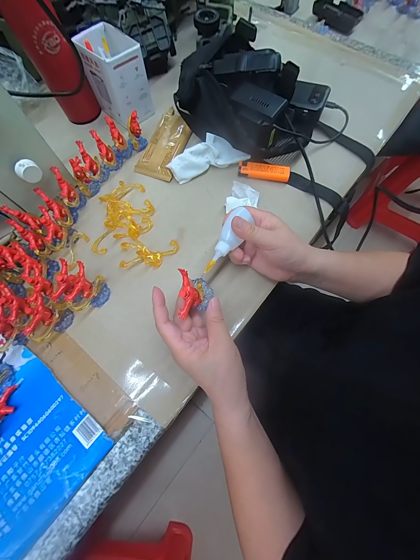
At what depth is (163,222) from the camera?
347 millimetres

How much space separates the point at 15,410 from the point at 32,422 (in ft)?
0.079

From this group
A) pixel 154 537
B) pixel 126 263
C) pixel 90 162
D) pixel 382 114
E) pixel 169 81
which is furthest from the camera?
pixel 154 537

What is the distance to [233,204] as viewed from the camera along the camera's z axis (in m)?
0.341

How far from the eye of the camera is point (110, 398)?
271mm

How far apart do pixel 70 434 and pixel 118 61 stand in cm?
49.9

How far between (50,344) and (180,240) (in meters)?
0.218

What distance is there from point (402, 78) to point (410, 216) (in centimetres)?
76.2

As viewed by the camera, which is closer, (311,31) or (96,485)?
(96,485)

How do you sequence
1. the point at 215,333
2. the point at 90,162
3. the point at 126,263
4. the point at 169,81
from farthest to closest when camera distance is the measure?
the point at 169,81
the point at 90,162
the point at 126,263
the point at 215,333

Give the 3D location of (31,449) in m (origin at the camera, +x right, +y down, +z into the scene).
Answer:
(-0.195, 0.186, 0.252)

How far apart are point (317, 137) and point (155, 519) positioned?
3.993 ft

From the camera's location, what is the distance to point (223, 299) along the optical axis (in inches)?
12.22

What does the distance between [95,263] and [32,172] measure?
0.134 metres

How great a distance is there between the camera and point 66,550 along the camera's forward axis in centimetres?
23.0

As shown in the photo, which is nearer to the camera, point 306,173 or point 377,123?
point 306,173

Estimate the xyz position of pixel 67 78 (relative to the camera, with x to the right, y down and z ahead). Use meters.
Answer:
(-0.221, -0.313, 0.357)

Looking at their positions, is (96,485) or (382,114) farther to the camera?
(382,114)

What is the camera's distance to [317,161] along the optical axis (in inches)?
15.00

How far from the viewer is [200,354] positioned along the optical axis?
233mm

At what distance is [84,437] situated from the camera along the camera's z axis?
0.831ft

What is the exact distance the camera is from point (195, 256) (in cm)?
32.3

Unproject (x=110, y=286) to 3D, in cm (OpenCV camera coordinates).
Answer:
(-13.5, 1.0, 31.4)
